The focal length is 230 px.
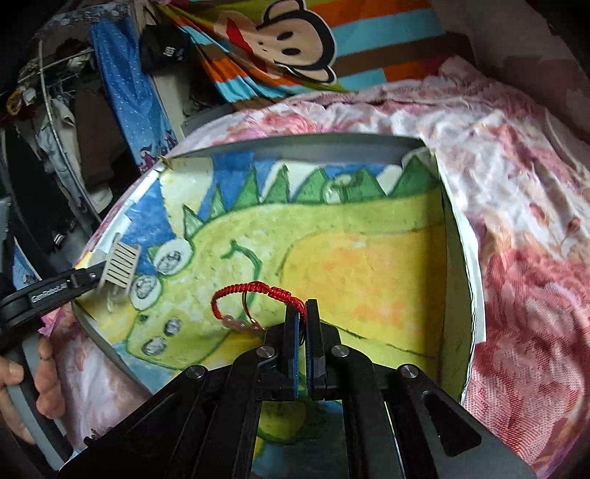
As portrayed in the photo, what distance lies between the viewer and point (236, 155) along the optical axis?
0.251 meters

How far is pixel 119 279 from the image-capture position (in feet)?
0.516

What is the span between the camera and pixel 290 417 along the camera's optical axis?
0.091m

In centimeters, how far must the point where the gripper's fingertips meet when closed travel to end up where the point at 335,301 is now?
2.4

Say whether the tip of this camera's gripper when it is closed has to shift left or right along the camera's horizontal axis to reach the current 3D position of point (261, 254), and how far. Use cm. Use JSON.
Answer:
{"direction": "left", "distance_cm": 2.8}

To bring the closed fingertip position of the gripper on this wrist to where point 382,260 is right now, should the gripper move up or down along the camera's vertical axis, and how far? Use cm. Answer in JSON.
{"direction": "up", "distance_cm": 2.9}

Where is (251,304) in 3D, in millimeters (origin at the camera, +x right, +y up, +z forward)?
(-30, -37, 147)

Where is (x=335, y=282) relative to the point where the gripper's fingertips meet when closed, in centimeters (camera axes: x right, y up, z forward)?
(2.3, 1.5, 1.3)

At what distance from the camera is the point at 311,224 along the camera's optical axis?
0.594 ft

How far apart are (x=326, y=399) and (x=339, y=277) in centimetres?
8.7

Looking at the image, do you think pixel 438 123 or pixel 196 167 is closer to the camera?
pixel 196 167

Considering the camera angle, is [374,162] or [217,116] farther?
[217,116]

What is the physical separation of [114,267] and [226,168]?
0.567 feet

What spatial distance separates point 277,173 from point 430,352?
0.685 ft

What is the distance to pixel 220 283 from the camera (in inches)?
6.50

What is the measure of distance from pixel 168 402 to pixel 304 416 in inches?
2.68

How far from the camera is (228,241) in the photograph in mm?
191

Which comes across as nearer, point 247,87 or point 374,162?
point 374,162

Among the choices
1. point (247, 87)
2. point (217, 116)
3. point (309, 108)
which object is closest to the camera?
point (309, 108)

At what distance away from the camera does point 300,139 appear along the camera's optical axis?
22.2 cm

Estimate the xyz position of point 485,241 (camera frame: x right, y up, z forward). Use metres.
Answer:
(0.149, 0.006, 0.133)

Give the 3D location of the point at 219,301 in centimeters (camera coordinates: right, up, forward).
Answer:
(-5.5, -3.8, 15.5)

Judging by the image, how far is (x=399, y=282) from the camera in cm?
12.8

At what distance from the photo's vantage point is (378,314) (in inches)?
4.75

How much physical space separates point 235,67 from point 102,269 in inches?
47.39

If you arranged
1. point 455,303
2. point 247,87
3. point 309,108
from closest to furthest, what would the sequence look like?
point 455,303 → point 309,108 → point 247,87

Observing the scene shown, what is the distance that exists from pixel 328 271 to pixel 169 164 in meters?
0.286
